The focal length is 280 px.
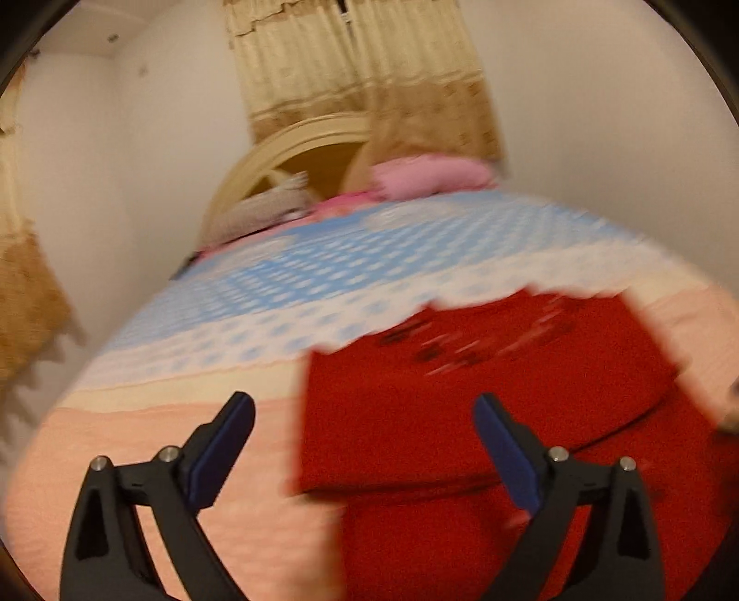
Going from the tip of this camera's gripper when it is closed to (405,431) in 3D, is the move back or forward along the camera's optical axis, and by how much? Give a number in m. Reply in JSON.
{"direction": "forward", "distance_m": 0.093}

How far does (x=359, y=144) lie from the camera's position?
1423mm

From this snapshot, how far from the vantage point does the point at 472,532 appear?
0.136 m

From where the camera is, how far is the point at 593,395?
0.626 feet

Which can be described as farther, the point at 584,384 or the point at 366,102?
the point at 366,102

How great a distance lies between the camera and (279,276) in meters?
0.670

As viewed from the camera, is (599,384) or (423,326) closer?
(599,384)

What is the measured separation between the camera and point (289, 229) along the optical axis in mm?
1175

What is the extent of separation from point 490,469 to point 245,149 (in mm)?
1921

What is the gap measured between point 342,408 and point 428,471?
10.6 cm

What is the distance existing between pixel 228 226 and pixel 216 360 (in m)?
1.221

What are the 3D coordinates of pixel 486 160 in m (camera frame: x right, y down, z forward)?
(0.767, -0.955, 1.427)

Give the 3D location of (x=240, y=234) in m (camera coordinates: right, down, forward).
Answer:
(-0.651, -0.433, 1.374)

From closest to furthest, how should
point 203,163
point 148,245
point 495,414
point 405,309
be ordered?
1. point 495,414
2. point 405,309
3. point 203,163
4. point 148,245

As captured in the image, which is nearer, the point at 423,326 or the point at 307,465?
the point at 307,465

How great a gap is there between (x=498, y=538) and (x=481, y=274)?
396 millimetres

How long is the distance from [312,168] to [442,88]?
0.944 meters

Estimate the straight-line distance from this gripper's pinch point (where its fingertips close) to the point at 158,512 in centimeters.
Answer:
10.2

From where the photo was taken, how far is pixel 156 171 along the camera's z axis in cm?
144.7

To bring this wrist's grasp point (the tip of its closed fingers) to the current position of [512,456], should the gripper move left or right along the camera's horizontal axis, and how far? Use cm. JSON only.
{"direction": "right", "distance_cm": 4.9}

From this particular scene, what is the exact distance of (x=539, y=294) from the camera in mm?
349

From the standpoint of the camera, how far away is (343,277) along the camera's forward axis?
573 mm

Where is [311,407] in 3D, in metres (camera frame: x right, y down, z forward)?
(-0.051, 0.094, 0.274)

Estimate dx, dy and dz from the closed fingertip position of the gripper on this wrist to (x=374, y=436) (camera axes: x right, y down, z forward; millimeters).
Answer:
(11, 68, 94)

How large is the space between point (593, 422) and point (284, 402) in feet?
1.039

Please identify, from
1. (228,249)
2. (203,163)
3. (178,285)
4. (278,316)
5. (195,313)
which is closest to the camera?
(278,316)

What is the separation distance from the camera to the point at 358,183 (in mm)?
1542
